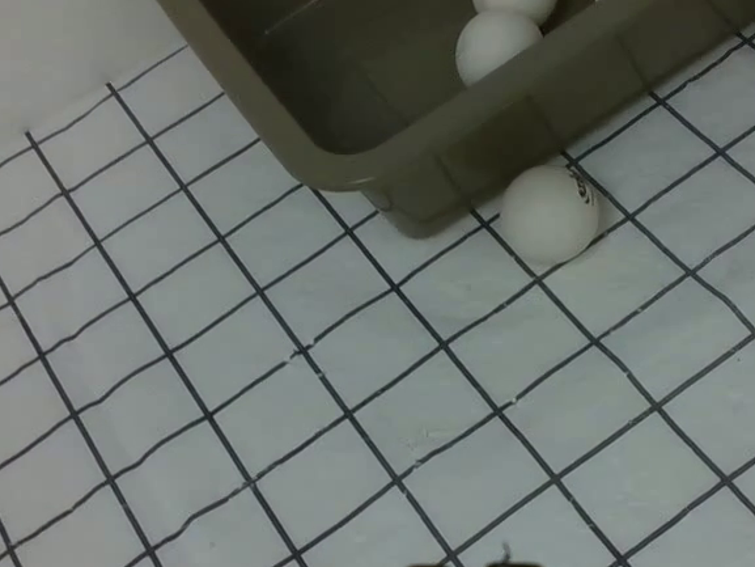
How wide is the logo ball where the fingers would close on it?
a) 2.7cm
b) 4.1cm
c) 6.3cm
b
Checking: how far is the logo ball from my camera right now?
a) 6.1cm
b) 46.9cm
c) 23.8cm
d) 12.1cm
b
